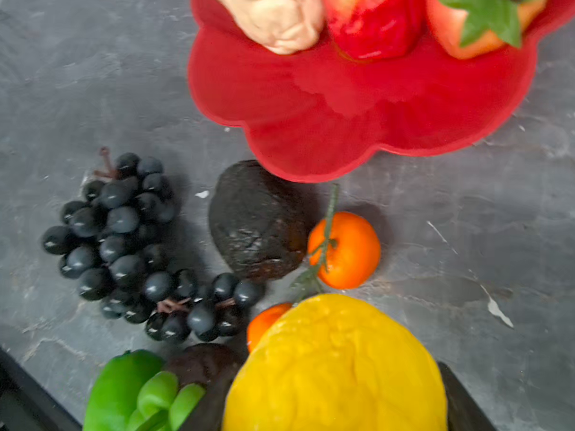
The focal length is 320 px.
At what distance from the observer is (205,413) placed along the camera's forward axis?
82 millimetres

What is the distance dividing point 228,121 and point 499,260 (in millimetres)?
177

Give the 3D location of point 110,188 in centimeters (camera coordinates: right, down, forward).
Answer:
(-11.7, -1.8, 23.5)

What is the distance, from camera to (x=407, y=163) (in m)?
0.197

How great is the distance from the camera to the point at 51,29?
43.1 cm

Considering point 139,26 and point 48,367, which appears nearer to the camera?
point 48,367

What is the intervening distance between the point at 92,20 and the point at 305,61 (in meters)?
0.298

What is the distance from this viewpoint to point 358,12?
6.66 inches

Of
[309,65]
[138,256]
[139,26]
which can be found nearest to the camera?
[138,256]

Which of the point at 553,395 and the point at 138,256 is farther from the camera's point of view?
the point at 138,256

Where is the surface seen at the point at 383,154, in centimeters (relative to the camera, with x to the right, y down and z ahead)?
(6.5, -3.9, 20.5)

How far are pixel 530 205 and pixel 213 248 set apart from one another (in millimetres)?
215

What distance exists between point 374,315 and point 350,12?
0.521 feet

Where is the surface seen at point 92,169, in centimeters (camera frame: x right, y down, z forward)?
(-18.6, -4.3, 33.9)

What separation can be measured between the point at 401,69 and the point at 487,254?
12.8cm

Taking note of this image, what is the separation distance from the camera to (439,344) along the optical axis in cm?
17.1

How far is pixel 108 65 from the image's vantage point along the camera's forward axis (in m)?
0.363

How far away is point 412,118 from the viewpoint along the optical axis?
183 mm

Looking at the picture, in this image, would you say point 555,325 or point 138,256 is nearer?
point 555,325

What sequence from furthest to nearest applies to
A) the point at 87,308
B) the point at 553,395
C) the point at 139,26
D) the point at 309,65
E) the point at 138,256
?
the point at 139,26
the point at 87,308
the point at 309,65
the point at 138,256
the point at 553,395

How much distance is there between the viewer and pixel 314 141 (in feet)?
0.650

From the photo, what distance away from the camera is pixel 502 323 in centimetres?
15.9

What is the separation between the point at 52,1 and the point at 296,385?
563 mm
